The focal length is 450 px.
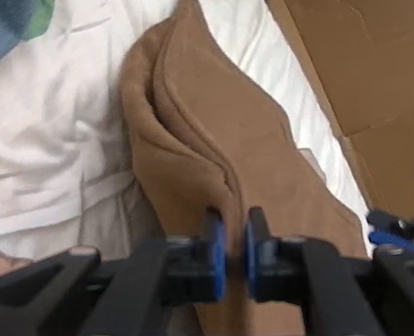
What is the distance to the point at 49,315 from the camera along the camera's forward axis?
6.9cm

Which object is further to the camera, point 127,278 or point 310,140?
point 310,140

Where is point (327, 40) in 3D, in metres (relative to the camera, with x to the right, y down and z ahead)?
(0.202, -0.211, 0.693)

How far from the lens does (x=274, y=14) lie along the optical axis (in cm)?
64.5

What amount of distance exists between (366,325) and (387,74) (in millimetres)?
687

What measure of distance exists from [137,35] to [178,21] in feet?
0.119

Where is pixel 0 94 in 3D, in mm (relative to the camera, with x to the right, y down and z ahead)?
(-114, -37, 220)

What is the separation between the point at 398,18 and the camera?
0.631 meters

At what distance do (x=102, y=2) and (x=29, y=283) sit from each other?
0.887 ft

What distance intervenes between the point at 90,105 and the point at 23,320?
220 millimetres

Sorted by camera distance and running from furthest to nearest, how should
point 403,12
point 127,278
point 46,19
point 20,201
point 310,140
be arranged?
point 403,12, point 310,140, point 46,19, point 20,201, point 127,278

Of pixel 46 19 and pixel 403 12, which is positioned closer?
pixel 46 19

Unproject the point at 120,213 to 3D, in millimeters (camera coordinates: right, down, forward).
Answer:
(-54, 29, 273)

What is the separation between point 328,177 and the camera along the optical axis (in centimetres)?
55.2

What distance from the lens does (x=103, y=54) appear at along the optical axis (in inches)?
11.47

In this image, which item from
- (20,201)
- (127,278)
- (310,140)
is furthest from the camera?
(310,140)

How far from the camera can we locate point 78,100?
264 mm

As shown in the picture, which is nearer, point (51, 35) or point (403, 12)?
point (51, 35)

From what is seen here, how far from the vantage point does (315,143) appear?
1.803 ft

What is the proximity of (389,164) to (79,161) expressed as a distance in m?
0.600

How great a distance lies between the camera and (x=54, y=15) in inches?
10.26

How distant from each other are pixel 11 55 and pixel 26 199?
8.2 centimetres

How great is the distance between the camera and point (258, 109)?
0.420 meters
